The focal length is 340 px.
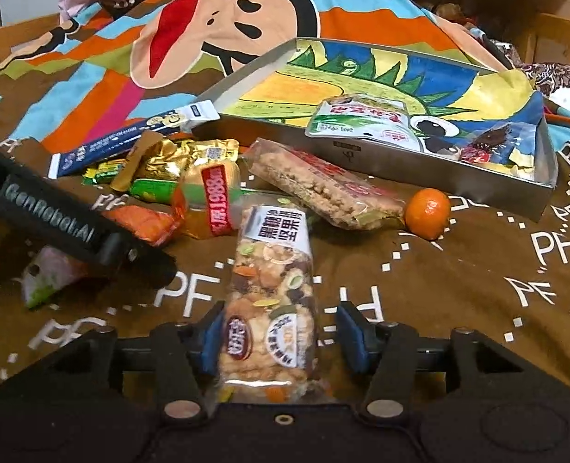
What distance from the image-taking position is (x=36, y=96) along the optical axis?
0.309m

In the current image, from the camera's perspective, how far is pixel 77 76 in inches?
14.46

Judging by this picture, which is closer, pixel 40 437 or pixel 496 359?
pixel 40 437

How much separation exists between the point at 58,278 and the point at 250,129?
0.688 ft

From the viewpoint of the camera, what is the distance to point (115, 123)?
33.7cm

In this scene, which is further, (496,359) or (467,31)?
(467,31)

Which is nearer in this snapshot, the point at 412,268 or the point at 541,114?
the point at 412,268

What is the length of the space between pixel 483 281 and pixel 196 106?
0.937 feet

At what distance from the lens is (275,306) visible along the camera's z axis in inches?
4.73

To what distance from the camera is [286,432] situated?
0.170 ft

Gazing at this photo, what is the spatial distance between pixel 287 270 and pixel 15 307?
0.456ft

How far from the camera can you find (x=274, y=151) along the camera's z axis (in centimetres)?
21.7

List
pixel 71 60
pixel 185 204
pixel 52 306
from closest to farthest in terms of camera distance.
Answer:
pixel 52 306 < pixel 185 204 < pixel 71 60

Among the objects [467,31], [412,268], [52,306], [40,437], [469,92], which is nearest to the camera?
[40,437]

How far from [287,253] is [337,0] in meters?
0.529

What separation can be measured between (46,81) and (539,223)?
0.541m

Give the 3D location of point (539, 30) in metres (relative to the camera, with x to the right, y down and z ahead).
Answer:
(0.519, -0.406, 0.469)

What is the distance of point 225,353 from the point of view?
0.106 metres

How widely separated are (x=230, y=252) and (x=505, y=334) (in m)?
0.149

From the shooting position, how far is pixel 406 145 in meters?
0.250

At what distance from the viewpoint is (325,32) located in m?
0.469

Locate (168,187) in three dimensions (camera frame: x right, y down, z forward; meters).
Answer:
(-0.087, -0.033, 0.247)

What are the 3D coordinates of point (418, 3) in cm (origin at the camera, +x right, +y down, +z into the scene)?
(26.8, -45.6, 54.4)
